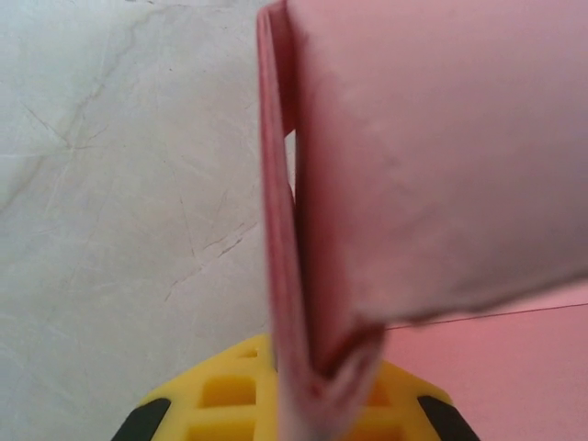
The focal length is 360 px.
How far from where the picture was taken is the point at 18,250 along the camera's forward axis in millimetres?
121

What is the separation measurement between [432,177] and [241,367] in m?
0.069

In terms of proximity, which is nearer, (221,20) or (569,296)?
(569,296)

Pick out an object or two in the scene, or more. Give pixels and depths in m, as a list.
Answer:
- sheet [433,156]: 0.102 m

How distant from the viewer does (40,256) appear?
0.395ft

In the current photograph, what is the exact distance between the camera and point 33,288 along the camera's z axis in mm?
118

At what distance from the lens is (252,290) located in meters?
0.120

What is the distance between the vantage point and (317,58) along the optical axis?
118 millimetres

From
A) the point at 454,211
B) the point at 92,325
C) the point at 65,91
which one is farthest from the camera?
the point at 65,91

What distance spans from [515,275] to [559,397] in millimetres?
55

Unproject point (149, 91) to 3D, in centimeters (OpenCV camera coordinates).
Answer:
(-5.4, -5.0, 13.8)

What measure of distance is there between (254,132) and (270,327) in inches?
2.76

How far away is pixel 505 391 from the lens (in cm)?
11.4

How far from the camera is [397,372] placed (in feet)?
0.229

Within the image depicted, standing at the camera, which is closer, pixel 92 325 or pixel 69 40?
pixel 92 325

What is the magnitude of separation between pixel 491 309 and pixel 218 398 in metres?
0.096

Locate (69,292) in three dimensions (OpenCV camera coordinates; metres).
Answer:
(-0.072, 0.023, 0.118)

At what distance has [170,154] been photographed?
0.432 feet
